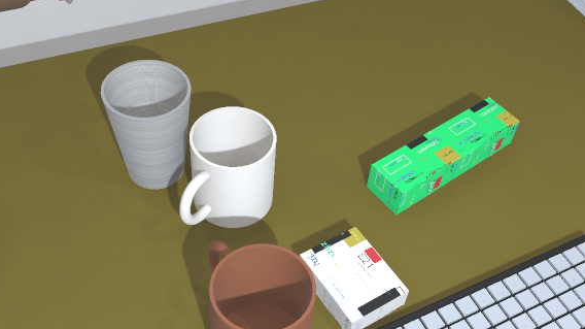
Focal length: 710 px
<question>What's the camera depth reading for the cup located at (x=152, y=136)? Roughly is fine.</question>
<answer>0.66 m.</answer>
<question>What depth would a depth sensor at the camera report for the box located at (x=441, y=155)? Roughly is fine.</question>
<answer>0.74 m.</answer>
<question>What depth would a depth sensor at the camera report for the mug located at (x=225, y=185)? Roughly is fine.</question>
<answer>0.66 m.</answer>
<question>From the camera's point of view, is point (x=462, y=113) more than 1.3 m away? (yes/no)</question>
<answer>No.</answer>
<question>What depth would a depth sensor at the camera report for point (x=65, y=306)? Roughly is fine.</question>
<answer>0.64 m.</answer>
<question>What's the camera's distance to point (x=38, y=170)? Roughly is fine.</question>
<answer>0.74 m.</answer>
<question>i need the depth for point (x=280, y=135)
Roughly is fine.</question>
<answer>0.79 m.</answer>
